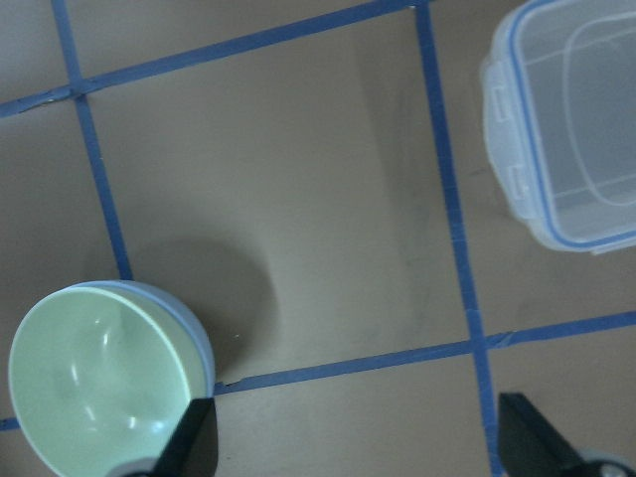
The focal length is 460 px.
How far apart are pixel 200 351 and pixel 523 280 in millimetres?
223

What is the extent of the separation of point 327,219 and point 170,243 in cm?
11.9

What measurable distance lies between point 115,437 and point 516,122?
1.104 ft

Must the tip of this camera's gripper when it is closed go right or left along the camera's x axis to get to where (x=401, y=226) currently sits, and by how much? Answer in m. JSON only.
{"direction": "right", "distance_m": 0.045}

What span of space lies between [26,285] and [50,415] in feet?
0.345

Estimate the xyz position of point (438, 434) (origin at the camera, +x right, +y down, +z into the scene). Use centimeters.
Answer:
(8.8, 14.6, 34.3)

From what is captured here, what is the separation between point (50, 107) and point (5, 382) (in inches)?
9.01

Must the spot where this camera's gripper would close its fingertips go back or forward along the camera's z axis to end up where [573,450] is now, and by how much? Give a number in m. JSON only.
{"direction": "back", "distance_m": 0.048}

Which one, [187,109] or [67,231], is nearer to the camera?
[187,109]

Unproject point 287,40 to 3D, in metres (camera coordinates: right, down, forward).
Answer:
(-0.022, -0.134, 0.312)

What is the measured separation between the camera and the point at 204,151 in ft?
1.081

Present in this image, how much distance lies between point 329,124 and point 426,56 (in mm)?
78

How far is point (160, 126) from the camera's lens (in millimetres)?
330

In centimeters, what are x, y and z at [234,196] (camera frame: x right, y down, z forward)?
(-6.2, -3.0, 33.2)

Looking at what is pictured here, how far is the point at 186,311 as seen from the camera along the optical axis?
312mm

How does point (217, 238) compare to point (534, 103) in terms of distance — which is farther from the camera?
point (217, 238)

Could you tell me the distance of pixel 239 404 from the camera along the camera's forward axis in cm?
35.7

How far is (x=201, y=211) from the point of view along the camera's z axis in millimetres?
337

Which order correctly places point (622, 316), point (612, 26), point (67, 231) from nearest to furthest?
point (612, 26) < point (622, 316) < point (67, 231)

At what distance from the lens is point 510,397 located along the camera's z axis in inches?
5.43

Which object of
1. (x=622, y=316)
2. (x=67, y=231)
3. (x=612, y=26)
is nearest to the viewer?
(x=612, y=26)

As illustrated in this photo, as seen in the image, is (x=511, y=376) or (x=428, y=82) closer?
(x=428, y=82)

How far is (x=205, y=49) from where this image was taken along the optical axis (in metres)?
0.319

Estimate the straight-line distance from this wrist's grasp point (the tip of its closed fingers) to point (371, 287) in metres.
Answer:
0.175

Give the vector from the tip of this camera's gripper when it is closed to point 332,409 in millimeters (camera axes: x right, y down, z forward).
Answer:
(-2, 72, 189)

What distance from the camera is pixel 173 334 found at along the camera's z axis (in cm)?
27.8

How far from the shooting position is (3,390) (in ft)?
1.256
